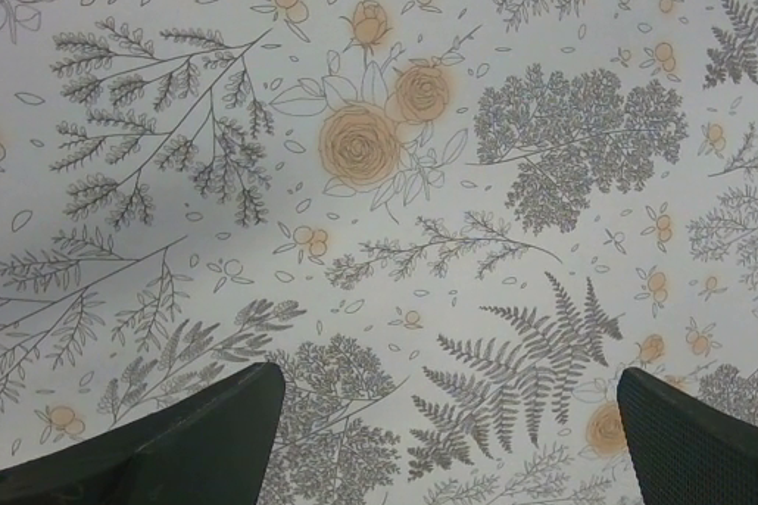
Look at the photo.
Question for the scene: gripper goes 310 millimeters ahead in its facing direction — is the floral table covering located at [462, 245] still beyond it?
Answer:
No
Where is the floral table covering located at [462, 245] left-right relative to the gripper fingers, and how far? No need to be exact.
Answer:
Right by 7 millimeters
